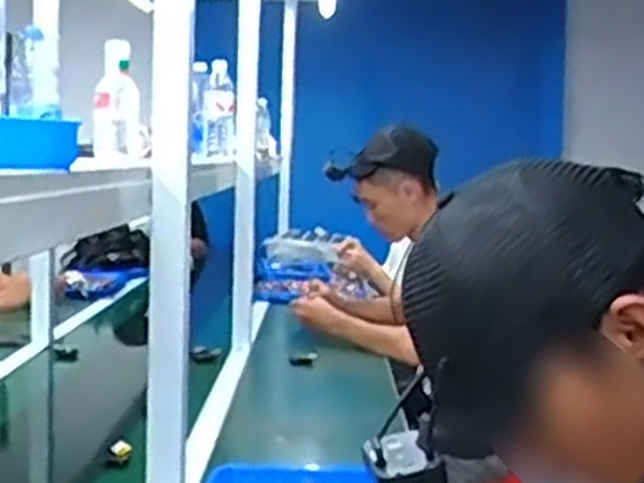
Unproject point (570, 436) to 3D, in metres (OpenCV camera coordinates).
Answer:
(0.168, 0.132, 0.636)

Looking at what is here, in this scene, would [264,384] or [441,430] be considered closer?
[441,430]

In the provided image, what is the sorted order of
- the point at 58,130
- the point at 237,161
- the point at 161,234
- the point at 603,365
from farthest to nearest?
the point at 237,161, the point at 161,234, the point at 58,130, the point at 603,365

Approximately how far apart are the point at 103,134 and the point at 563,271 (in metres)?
1.158

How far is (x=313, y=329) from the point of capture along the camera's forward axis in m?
2.194

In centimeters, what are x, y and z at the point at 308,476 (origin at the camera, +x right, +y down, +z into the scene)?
(-1.7, 31.4, 127.0)

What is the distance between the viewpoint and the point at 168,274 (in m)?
1.099

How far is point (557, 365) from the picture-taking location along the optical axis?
0.615 meters

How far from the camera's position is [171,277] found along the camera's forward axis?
109.8 cm

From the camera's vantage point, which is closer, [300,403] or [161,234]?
[161,234]

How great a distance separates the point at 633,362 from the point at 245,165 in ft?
5.186

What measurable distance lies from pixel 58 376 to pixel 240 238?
54.2cm

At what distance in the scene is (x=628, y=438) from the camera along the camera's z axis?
0.626 metres

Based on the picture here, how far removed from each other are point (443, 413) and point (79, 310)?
2.202 meters

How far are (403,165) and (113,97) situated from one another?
85.5cm

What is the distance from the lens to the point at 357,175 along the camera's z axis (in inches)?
90.28

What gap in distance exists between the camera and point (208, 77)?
220.8 cm

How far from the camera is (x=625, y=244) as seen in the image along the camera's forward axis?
0.671 m

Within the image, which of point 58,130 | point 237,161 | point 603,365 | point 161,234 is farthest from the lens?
point 237,161

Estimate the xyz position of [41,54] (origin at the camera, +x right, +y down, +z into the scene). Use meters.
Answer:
(-0.569, -0.380, 1.898)

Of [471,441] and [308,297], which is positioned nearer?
[471,441]

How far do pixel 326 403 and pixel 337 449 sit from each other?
62.4cm

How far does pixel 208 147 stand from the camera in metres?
2.194
